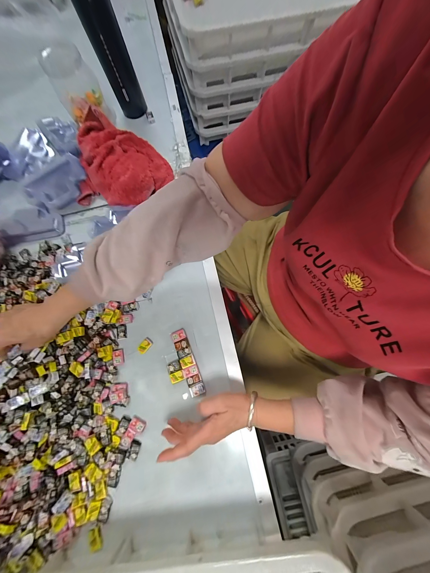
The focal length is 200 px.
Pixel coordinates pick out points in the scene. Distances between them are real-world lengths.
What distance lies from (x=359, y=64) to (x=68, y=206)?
1.774 ft

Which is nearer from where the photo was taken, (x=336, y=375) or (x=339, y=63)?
(x=339, y=63)

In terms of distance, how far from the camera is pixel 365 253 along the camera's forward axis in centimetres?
19.8

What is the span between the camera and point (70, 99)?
1.507 feet

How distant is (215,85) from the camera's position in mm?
576

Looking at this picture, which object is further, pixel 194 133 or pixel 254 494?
pixel 194 133

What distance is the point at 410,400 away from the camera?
23.0 cm

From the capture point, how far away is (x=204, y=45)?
1.562 feet

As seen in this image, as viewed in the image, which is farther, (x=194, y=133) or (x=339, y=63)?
(x=194, y=133)

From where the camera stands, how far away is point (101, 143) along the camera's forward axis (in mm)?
456

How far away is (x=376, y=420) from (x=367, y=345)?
10.8cm

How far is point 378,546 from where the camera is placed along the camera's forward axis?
243mm

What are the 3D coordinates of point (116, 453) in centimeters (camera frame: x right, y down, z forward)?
(-16.5, 28.0, 33.7)

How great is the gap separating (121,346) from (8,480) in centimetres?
25.5

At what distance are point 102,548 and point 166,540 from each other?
100 mm

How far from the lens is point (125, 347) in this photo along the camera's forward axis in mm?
389

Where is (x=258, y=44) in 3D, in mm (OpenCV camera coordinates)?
(110, -613, 509)

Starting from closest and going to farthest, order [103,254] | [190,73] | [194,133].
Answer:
[103,254] → [190,73] → [194,133]

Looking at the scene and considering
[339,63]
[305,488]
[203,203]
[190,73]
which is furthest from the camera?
[190,73]

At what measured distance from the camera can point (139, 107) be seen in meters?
0.501

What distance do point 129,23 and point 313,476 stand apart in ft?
4.299

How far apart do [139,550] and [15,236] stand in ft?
2.072

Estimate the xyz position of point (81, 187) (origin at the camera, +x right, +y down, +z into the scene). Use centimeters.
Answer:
(-29.8, -22.1, 44.7)
